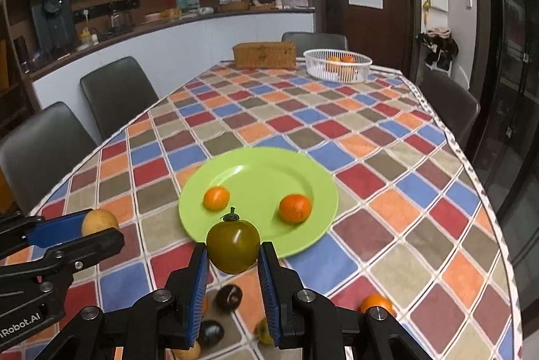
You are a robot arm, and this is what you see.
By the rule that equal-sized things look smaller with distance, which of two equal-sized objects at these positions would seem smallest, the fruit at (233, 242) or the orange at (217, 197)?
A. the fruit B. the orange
B.
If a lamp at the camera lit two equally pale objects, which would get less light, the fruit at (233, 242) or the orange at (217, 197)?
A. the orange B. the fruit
A.
